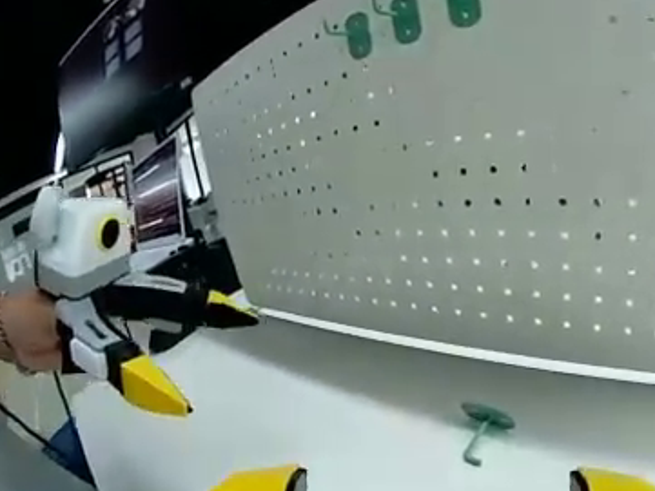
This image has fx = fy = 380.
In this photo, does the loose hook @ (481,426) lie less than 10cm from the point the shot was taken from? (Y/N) N
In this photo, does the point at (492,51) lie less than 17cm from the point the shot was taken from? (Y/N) N
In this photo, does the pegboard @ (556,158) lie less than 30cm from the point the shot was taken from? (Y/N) Y
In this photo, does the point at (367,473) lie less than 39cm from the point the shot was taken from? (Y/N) Y
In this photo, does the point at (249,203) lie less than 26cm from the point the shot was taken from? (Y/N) N
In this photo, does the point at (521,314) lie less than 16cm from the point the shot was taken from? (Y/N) N
